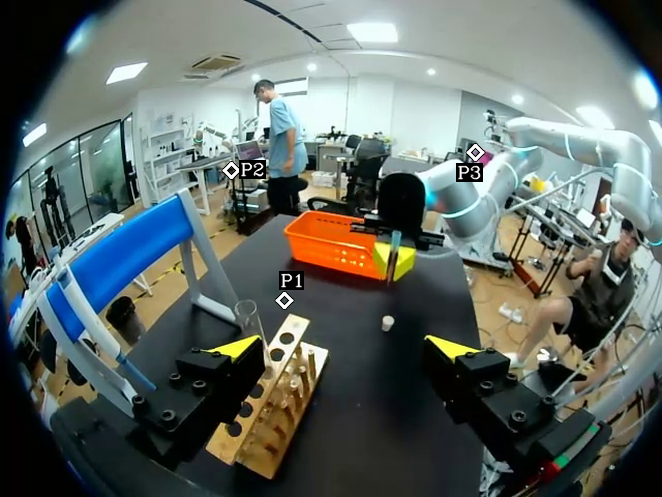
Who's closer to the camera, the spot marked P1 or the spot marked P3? The spot marked P1
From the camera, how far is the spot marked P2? 180 cm
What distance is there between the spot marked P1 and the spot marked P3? 535 cm
